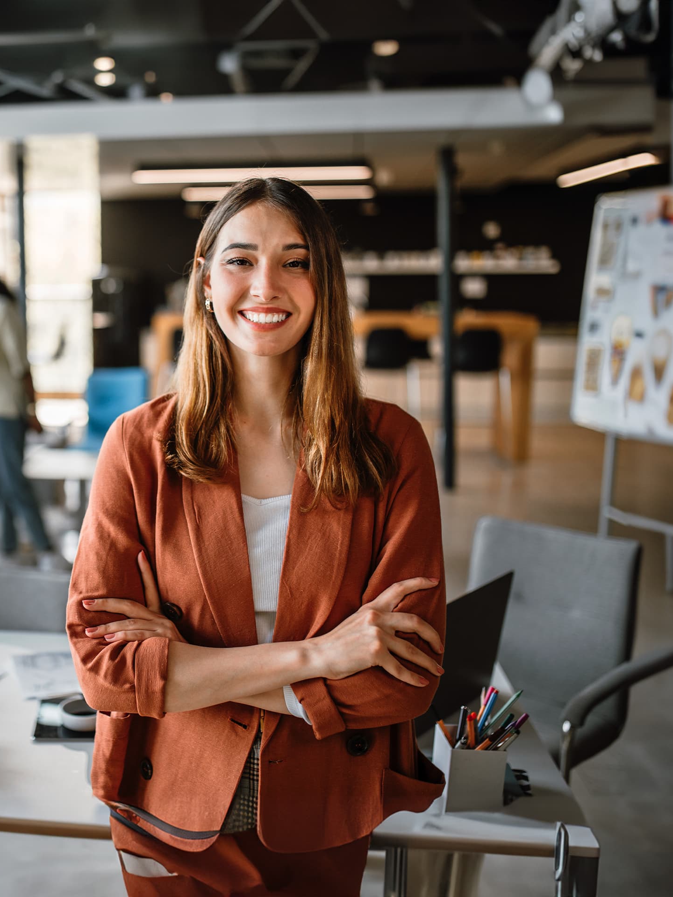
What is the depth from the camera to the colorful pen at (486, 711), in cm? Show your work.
Edge pixels: (494, 687), (477, 734)
Actual span parallel to the image plane ≈ 7.9 cm
Apparent span = √((494 - 477)² + (734 - 687)²) = 50 px
Focal length ≈ 840 px
Distance from the camera = focal length × actual span / apparent span = 840 × 7.9 / 50 = 132.7 cm
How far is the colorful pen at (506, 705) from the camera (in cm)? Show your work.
Edge pixels: (522, 690), (490, 724)
Actual span parallel to the image plane ≈ 7.2 cm
Apparent span = √((522 - 490)² + (724 - 690)²) = 47 px
Distance from the camera = focal length × actual span / apparent span = 840 × 7.2 / 47 = 128.7 cm
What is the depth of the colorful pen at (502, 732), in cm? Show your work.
Edge pixels: (514, 719), (490, 743)
Actual span parallel to the image plane ≈ 5.2 cm
Apparent span = √((514 - 490)² + (743 - 719)²) = 34 px
Distance from the camera = focal length × actual span / apparent span = 840 × 5.2 / 34 = 128.5 cm
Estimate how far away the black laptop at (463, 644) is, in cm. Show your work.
Edge pixels: (512, 572), (418, 736)
Actual span parallel to the image plane ≈ 34.4 cm
Apparent span = √((512 - 418)² + (736 - 572)²) = 189 px
Distance from the camera = focal length × actual span / apparent span = 840 × 34.4 / 189 = 152.9 cm
